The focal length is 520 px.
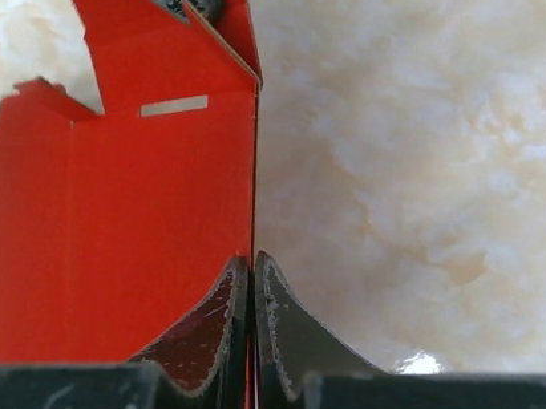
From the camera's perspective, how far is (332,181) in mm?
263

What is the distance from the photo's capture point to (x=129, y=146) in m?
0.240

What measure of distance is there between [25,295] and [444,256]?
0.206 meters

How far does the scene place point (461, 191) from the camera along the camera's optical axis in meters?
0.255

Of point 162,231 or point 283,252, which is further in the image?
point 283,252

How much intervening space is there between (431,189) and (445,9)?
0.301 ft

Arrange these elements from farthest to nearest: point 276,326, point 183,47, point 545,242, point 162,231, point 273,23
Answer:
point 273,23 > point 545,242 > point 162,231 > point 183,47 > point 276,326

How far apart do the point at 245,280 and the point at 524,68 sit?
0.669 feet

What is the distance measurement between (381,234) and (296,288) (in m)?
0.050

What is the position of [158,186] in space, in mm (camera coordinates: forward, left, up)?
(230, 51, 8)

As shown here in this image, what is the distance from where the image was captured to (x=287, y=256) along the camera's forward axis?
263 mm

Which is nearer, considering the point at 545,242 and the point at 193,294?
the point at 193,294

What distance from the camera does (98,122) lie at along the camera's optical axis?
0.251m

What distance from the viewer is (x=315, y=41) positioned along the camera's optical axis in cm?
26.9

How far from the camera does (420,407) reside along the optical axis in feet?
0.107

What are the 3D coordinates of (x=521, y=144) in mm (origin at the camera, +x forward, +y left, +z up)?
(253, -121, 29)

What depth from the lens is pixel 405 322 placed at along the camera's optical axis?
0.254 metres

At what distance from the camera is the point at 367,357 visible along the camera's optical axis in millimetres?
255

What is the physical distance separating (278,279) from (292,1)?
19.3 cm

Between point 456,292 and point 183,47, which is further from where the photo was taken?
point 456,292

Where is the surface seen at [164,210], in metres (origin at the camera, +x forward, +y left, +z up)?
(0.227, 0.048, -0.003)

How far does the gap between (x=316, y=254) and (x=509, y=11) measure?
0.155 meters

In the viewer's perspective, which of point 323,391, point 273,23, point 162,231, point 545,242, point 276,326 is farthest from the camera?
point 273,23
